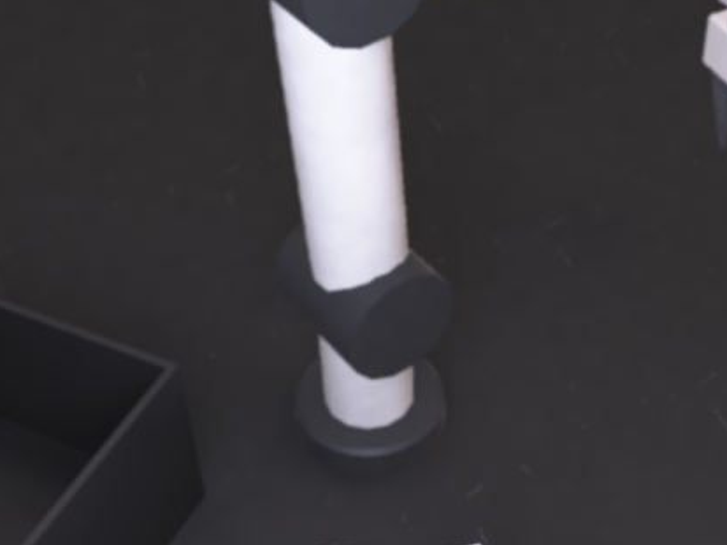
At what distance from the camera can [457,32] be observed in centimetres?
173.0

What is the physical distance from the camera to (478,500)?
1.208 meters

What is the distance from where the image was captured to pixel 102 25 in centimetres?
177.1

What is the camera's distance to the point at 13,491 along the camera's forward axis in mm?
1235

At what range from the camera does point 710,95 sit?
1617mm

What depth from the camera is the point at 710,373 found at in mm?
1304
